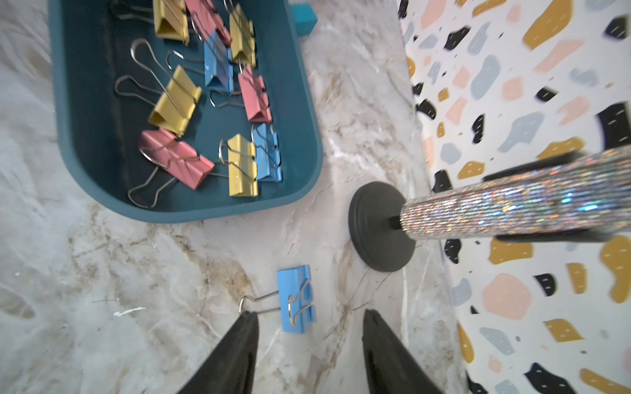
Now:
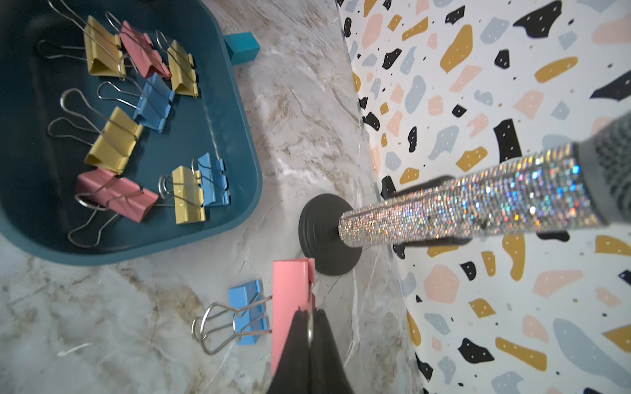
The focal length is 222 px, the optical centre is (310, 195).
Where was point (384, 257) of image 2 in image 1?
[436, 259]
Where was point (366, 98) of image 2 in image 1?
[421, 85]
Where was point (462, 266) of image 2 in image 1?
[537, 278]
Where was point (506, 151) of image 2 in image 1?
[614, 142]
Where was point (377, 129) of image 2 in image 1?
[432, 118]
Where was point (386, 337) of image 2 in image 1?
[437, 347]
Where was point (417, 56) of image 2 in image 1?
[491, 34]
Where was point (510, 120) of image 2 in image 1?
[622, 104]
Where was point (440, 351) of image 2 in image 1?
[499, 373]
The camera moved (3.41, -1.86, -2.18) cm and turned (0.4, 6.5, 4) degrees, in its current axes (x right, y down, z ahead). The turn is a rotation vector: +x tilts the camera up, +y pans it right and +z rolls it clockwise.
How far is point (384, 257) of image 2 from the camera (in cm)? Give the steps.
Match in image 1: (436, 259)
Lens distortion: small
Corrected for the turn = (436, 259) rotated by (-0.4, -6.5, -4) degrees = (409, 249)
Parallax in x = 409 − 384 = 25 px
Pixels from centre = 409 − 310 = 99 px
Depth = (focal length × move right − pixels from centre × move ahead) ÷ parallax = (222 × 3.41 − 99 × (-2.18)) ÷ 25 = (757.02 − (-215.82)) ÷ 25 = 972.84 ÷ 25 = 38.9 cm
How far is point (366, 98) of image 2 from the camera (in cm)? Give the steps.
Match in image 1: (421, 85)
Lens distortion: small, but non-square pixels can throw off triangulation
Depth ≈ 50.4 cm
